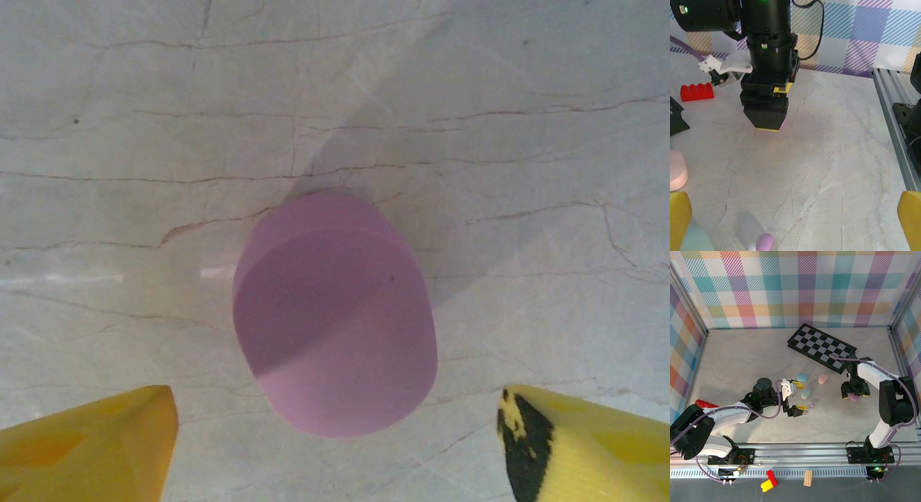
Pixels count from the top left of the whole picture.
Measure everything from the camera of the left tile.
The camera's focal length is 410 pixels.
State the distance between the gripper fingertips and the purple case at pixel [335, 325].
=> 0.023 m.
